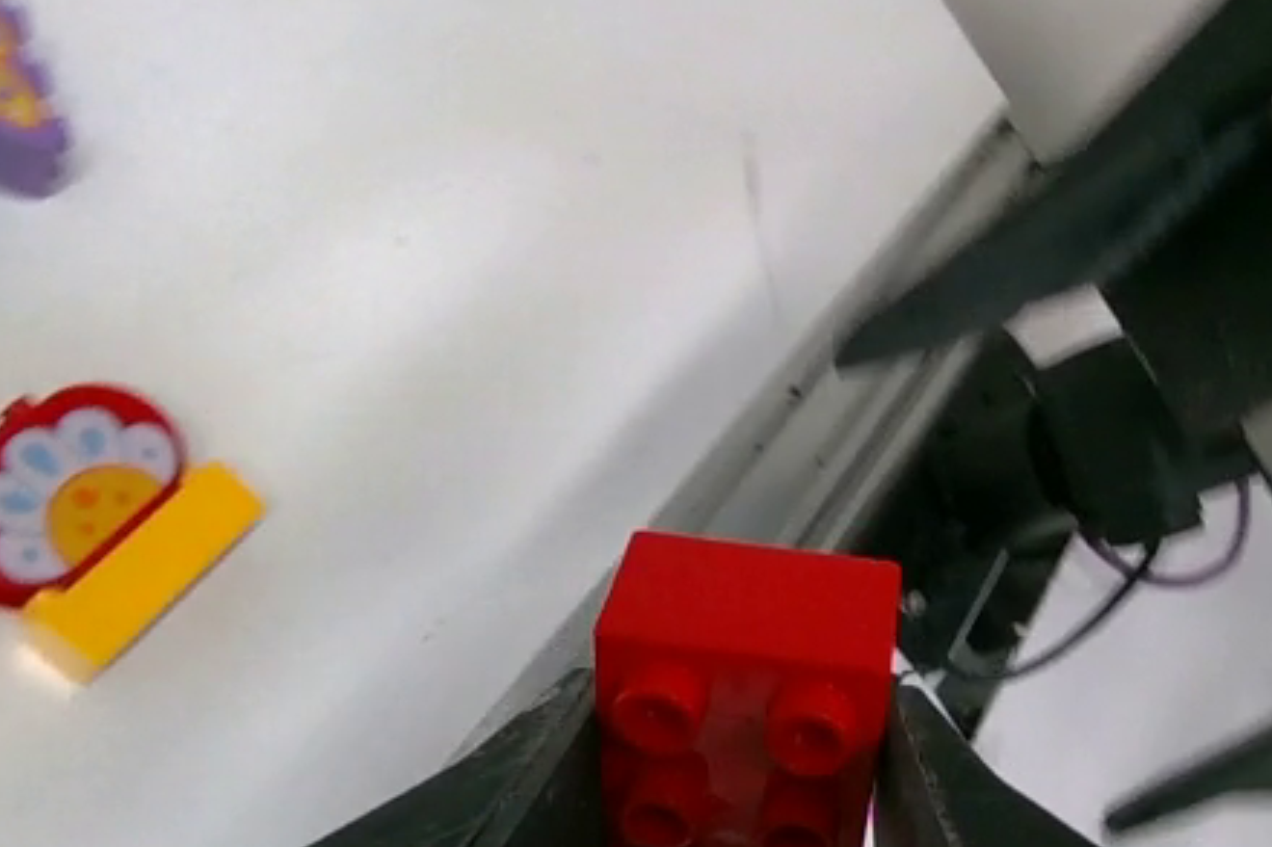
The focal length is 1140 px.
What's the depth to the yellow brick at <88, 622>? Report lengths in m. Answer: The depth of the yellow brick at <88, 622> is 0.29 meters.
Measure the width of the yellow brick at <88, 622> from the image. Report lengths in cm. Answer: The width of the yellow brick at <88, 622> is 2 centimeters.
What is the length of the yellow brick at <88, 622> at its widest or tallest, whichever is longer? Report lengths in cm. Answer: In real life, the yellow brick at <88, 622> is about 7 centimeters long.
